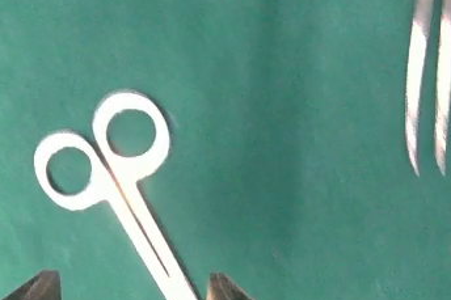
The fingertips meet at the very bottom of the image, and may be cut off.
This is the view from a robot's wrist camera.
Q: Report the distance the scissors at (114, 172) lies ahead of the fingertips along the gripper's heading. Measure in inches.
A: 2.3 in.
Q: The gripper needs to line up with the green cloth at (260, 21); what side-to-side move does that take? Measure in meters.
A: Right 0.042 m.
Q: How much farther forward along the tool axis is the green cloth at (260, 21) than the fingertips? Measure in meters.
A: 0.078 m.
